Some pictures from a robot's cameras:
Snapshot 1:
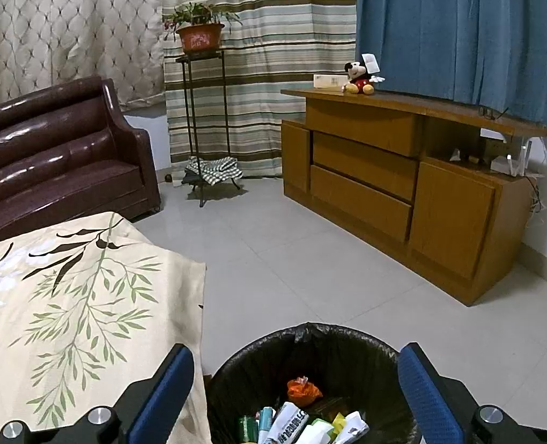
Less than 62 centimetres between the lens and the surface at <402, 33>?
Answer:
No
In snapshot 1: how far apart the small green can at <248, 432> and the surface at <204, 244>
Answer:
Approximately 135 centimetres
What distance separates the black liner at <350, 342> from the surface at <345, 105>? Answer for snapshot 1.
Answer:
Approximately 119 centimetres
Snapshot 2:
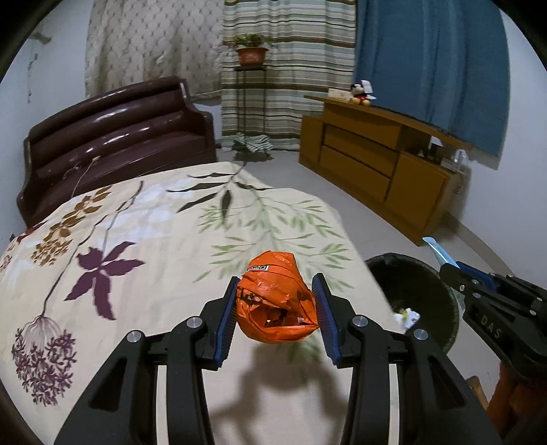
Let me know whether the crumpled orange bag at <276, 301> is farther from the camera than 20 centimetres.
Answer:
No
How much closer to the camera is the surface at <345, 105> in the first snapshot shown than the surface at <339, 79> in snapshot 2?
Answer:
27 centimetres
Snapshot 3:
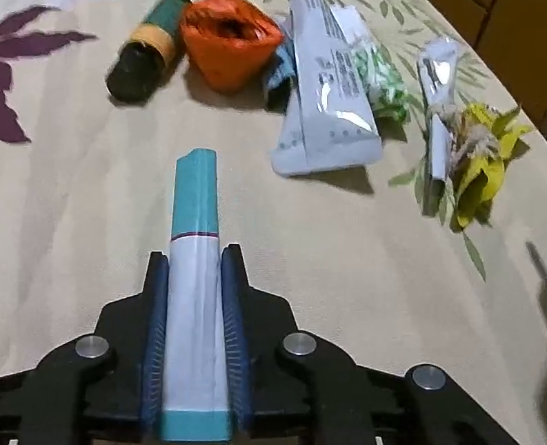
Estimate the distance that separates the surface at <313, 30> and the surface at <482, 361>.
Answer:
Approximately 15 centimetres
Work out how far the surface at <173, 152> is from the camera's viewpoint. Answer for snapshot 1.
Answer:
Approximately 242 centimetres
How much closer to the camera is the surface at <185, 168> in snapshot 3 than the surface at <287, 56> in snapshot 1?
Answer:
189 centimetres
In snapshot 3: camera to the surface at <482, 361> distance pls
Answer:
Approximately 13 centimetres
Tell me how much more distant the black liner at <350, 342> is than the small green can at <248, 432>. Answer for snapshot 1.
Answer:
Approximately 6 centimetres
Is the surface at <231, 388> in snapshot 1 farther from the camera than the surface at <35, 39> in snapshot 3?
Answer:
Yes
